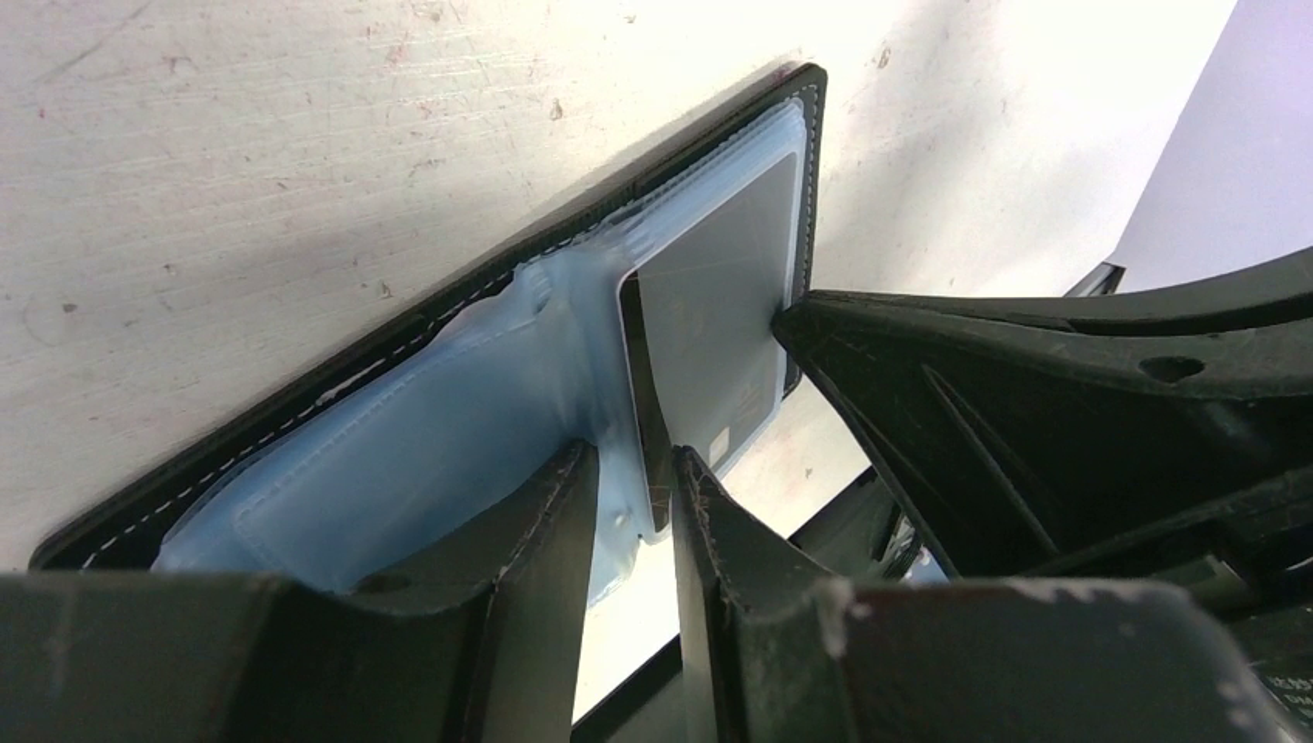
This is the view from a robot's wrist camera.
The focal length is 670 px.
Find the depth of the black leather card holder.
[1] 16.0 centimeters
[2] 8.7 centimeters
[2]
